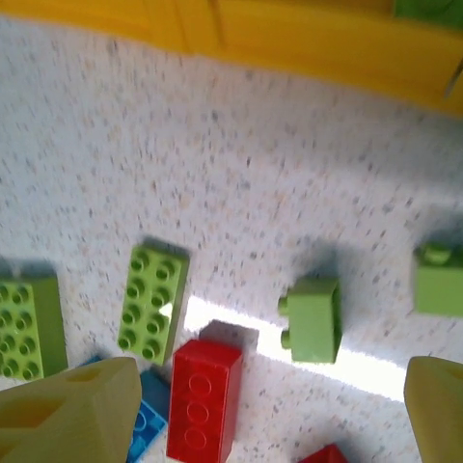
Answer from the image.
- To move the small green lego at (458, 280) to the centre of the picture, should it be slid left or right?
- left
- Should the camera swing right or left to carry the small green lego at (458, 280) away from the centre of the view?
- left
